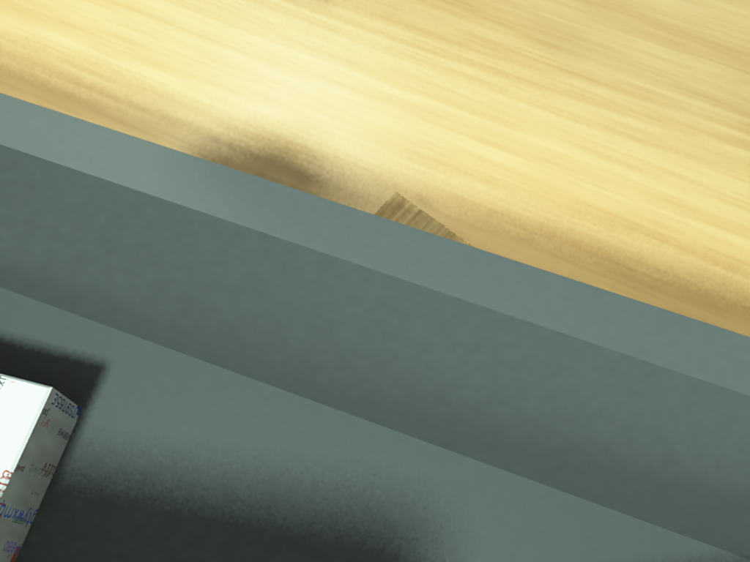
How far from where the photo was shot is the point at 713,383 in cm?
12.4

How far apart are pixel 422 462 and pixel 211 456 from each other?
7.1cm

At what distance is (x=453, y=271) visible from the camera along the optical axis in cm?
13.2

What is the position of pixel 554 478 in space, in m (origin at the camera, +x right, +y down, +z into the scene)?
(0.057, 0.062, 0.218)

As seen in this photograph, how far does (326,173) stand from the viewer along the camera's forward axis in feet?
0.928

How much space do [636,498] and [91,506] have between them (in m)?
0.170

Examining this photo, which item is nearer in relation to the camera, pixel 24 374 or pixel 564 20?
pixel 24 374

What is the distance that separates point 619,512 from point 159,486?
15.0cm

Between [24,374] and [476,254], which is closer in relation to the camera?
[476,254]

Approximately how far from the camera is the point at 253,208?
0.447ft

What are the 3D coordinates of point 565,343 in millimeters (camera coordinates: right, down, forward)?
(36, 12, 130)

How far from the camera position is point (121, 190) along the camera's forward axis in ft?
0.460

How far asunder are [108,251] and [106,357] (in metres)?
0.081

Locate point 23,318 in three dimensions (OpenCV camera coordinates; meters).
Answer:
(-0.127, 0.014, 0.249)

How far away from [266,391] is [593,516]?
0.382 ft

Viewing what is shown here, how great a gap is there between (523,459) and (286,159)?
0.498 feet

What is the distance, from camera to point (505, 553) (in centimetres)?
22.0

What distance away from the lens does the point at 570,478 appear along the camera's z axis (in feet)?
0.694

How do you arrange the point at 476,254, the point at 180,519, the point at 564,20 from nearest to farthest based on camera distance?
the point at 476,254 → the point at 180,519 → the point at 564,20

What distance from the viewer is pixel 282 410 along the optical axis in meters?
0.238

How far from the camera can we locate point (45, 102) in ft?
0.964

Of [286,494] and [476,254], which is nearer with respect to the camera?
[476,254]

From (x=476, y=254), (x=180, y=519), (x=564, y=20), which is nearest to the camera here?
(x=476, y=254)
